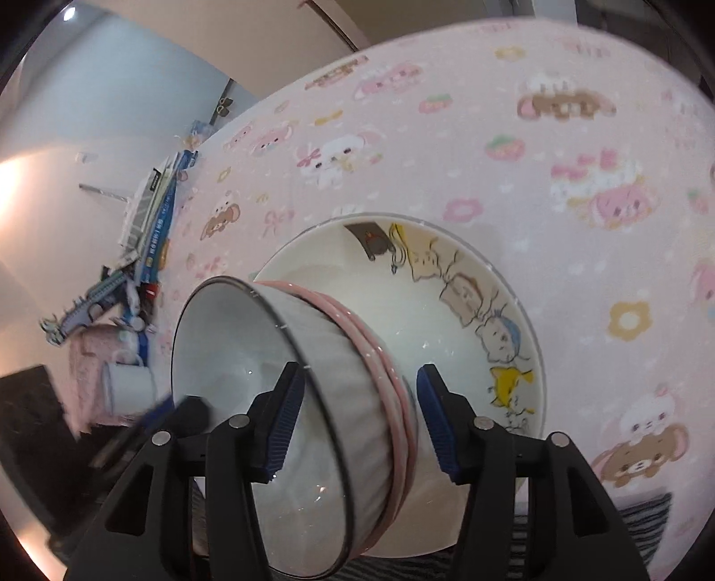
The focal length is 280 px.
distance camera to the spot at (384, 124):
21.7 centimetres
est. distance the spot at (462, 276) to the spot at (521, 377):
5.4 centimetres
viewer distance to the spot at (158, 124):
175.7 centimetres
